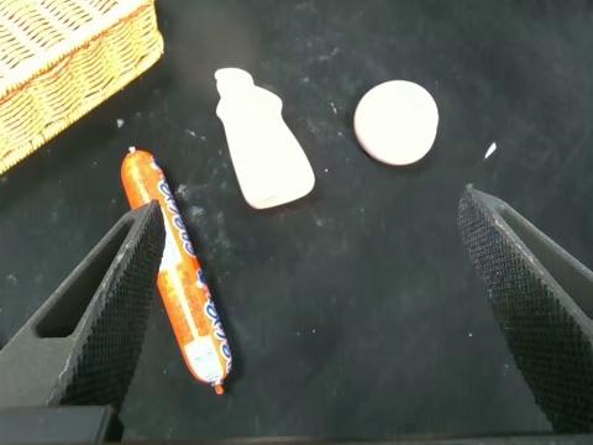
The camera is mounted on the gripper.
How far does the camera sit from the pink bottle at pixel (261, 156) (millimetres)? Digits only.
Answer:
291
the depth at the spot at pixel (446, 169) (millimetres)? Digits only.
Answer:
350
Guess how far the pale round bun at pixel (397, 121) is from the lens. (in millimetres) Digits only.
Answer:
320
